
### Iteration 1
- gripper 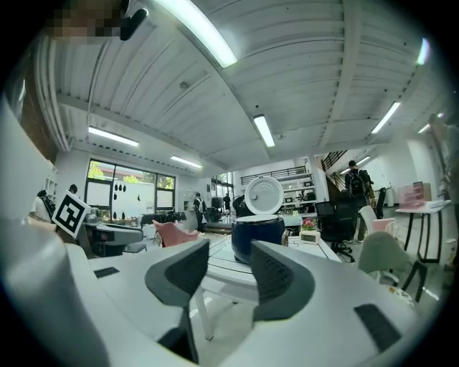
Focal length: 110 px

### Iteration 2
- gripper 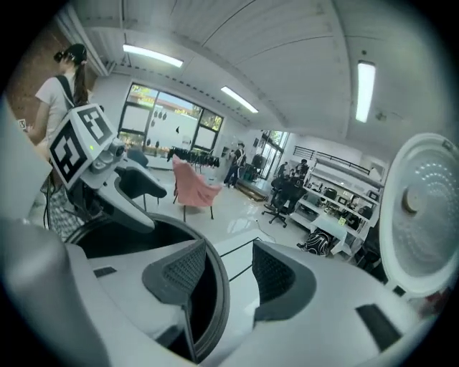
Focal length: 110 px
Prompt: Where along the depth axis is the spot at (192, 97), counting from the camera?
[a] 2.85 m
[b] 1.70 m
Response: a

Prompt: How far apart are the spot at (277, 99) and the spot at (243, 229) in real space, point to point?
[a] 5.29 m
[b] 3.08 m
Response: b

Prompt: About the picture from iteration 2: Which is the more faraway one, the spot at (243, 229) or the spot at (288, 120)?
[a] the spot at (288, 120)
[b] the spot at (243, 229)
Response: a

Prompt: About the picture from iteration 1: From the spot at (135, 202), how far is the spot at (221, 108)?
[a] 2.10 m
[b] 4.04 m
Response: b

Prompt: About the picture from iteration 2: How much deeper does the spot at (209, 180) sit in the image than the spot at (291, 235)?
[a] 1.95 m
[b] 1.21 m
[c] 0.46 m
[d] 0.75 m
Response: b

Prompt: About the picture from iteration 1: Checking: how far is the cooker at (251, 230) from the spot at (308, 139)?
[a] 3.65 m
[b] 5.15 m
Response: a

